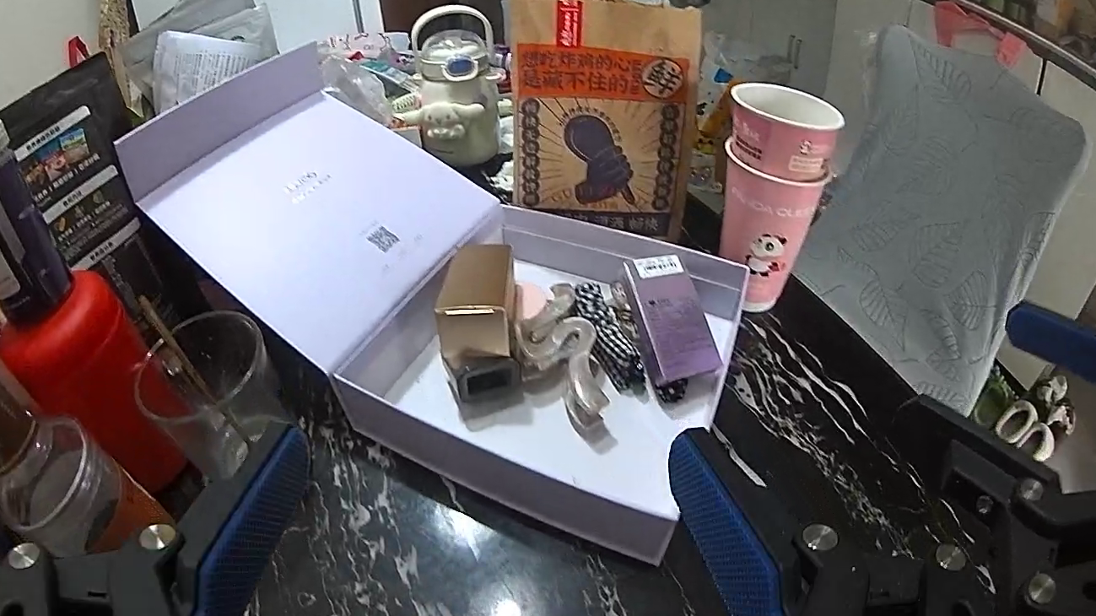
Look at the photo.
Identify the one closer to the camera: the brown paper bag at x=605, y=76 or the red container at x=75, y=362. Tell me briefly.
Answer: Pretty sure it's the red container.
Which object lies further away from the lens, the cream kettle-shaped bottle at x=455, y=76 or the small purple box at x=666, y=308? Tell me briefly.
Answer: The cream kettle-shaped bottle, I'd say.
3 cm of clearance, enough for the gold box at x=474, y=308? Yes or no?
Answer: no
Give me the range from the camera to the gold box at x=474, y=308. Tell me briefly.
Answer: Maybe 31.6 cm.
